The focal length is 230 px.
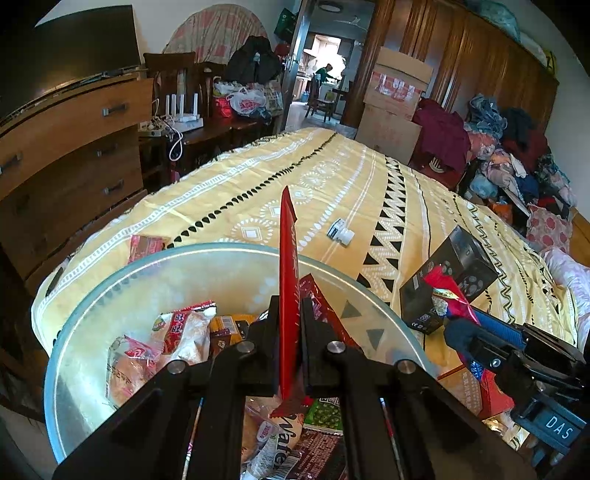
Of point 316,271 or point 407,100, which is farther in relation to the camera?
point 407,100

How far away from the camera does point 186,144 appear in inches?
39.51

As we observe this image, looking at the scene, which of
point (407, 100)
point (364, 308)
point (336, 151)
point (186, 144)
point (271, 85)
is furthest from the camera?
point (271, 85)

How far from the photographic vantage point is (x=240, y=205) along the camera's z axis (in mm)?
479

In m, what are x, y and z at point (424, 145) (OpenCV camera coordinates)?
(0.897, -0.690, 1.256)

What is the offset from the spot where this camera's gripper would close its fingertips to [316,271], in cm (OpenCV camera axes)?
(2.5, -0.6, 11.8)

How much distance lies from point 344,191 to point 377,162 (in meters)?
0.450

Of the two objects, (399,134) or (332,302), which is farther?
(399,134)

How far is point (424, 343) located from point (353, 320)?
8.40 inches

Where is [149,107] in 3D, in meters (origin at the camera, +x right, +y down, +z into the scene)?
(-0.560, -0.537, 0.625)

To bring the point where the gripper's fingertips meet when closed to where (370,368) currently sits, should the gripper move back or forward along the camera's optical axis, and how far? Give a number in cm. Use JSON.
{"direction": "back", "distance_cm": 6.6}

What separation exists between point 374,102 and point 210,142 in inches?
45.05

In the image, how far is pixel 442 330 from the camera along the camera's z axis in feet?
1.182

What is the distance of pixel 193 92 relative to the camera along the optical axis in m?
1.187

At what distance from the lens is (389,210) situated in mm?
642

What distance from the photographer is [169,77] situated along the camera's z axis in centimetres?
96.1

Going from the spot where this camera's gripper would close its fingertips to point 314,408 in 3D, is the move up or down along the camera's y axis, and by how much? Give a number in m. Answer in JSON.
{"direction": "down", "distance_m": 0.105}

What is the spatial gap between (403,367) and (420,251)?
56.4 centimetres

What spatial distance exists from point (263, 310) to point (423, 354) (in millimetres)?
192

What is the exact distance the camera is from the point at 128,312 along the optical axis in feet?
0.562

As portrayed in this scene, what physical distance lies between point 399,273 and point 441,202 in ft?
2.155

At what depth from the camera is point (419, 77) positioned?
3.526ft

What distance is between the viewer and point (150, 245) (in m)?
0.326

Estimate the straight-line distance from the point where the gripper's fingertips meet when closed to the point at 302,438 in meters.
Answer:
0.124

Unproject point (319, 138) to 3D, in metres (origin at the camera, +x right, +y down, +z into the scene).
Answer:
(0.123, -0.513, 0.995)

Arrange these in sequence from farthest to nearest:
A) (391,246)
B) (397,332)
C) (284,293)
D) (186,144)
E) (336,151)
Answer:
(186,144), (336,151), (391,246), (397,332), (284,293)
